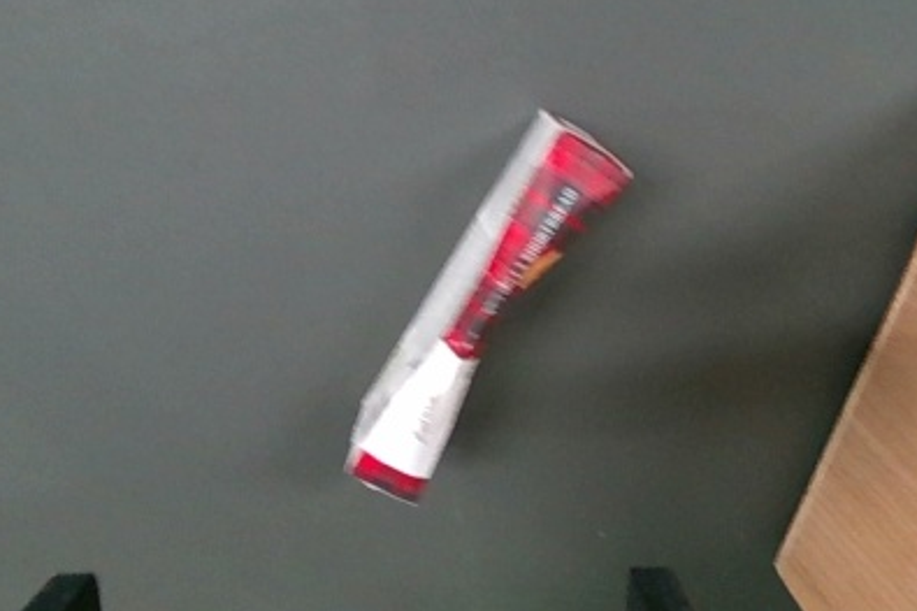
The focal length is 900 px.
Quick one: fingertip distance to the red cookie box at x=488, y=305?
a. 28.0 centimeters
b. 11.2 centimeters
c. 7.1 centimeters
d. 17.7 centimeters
a
